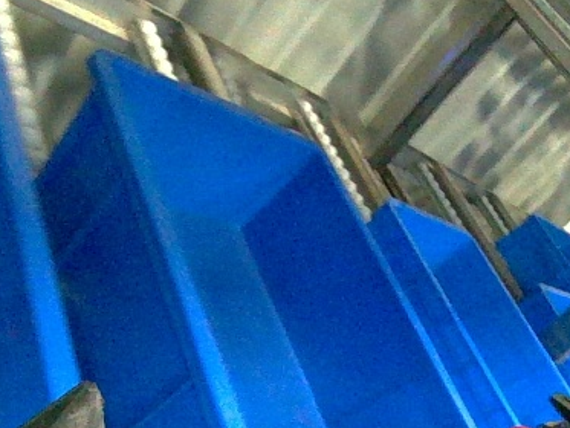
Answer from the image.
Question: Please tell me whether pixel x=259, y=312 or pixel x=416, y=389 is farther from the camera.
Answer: Checking pixel x=259, y=312 against pixel x=416, y=389, the farther from the camera turns out to be pixel x=259, y=312.

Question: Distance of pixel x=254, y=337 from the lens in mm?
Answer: Along the camera's viewing axis, pixel x=254, y=337 is 712mm out.

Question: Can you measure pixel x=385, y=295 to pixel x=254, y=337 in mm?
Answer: The direct distance between pixel x=385, y=295 and pixel x=254, y=337 works out to 161mm.

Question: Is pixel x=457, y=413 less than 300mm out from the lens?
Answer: no

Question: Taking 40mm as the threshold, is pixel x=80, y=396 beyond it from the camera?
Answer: yes

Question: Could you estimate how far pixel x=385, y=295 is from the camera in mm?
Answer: Looking through the camera, pixel x=385, y=295 is about 691mm away.

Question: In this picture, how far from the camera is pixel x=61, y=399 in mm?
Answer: The camera depth at pixel x=61, y=399 is 90mm.

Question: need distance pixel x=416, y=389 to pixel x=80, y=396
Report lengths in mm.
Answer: The vector from pixel x=416, y=389 to pixel x=80, y=396 has a length of 593mm.

